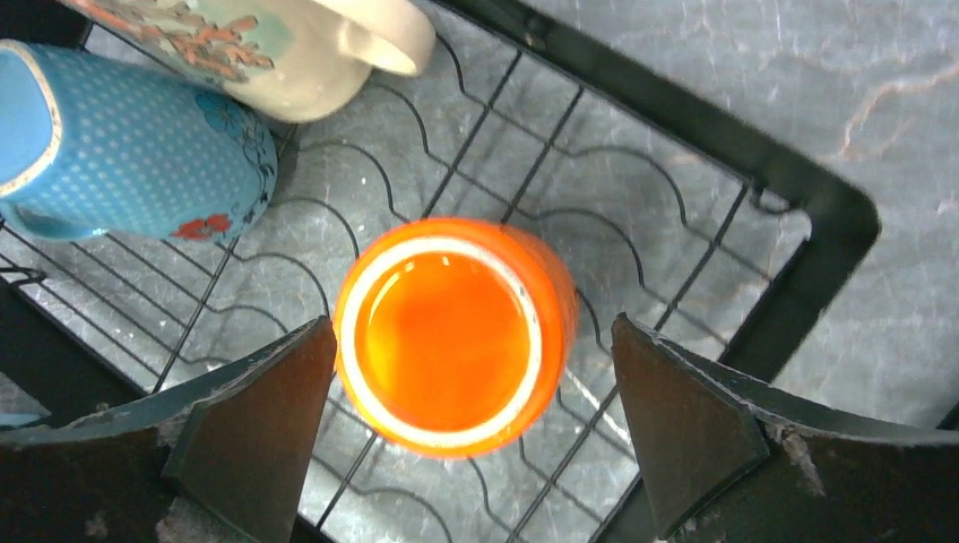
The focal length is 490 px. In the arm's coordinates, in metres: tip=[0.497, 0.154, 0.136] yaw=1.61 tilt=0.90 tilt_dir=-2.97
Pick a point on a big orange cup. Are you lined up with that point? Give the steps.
Big orange cup: pixel (457, 311)
Where the gripper would land if lowered straight down: (478, 324)
Offset right in the picture ≈ -0.008 m
Offset up in the picture ≈ 0.004 m
Picture right, in the arm's axes = (cos(yaw), sin(yaw)) = (cos(1.61), sin(1.61)) = (-0.039, 0.999)
Picture up, in the arm's axes = (-sin(yaw), cos(yaw)) = (-0.999, -0.039)
Move = offset right × picture right + offset up × picture up = -0.008 × (-0.039, 0.999) + 0.004 × (-0.999, -0.039) = (-0.004, -0.008) m
New position = tip + move = (0.497, 0.154) + (-0.004, -0.008) = (0.493, 0.146) m
Length of the move = √((-0.004)² + (-0.008)²) = 0.009 m
Lined up (within 0.02 m)? 0.009 < 0.02, so yes
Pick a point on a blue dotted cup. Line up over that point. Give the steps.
Blue dotted cup: pixel (138, 155)
Where the gripper would land if lowered straight down: (478, 324)
Offset right in the picture ≈ -0.136 m
Offset up in the picture ≈ 0.064 m
Picture right, in the arm's axes = (cos(yaw), sin(yaw)) = (cos(1.61), sin(1.61)) = (-0.039, 0.999)
Picture up, in the arm's axes = (-sin(yaw), cos(yaw)) = (-0.999, -0.039)
Move = offset right × picture right + offset up × picture up = -0.136 × (-0.039, 0.999) + 0.064 × (-0.999, -0.039) = (-0.059, -0.138) m
New position = tip + move = (0.497, 0.154) + (-0.059, -0.138) = (0.438, 0.016) m
Length of the move = √((-0.059)² + (-0.138)²) = 0.150 m
Lined up already (within 0.02 m)? 0.150 ≥ 0.02, so no
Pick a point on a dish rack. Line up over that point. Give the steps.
Dish rack: pixel (710, 234)
Where the gripper would land if lowered straight down: (478, 324)
Offset right in the picture ≈ 0.097 m
Offset up in the picture ≈ 0.035 m
Picture right, in the arm's axes = (cos(yaw), sin(yaw)) = (cos(1.61), sin(1.61)) = (-0.039, 0.999)
Picture up, in the arm's axes = (-sin(yaw), cos(yaw)) = (-0.999, -0.039)
Move = offset right × picture right + offset up × picture up = 0.097 × (-0.039, 0.999) + 0.035 × (-0.999, -0.039) = (-0.039, 0.096) m
New position = tip + move = (0.497, 0.154) + (-0.039, 0.096) = (0.458, 0.250) m
Length of the move = √((-0.039)² + 0.096²) = 0.104 m
Lined up already (within 0.02 m)? 0.104 ≥ 0.02, so no
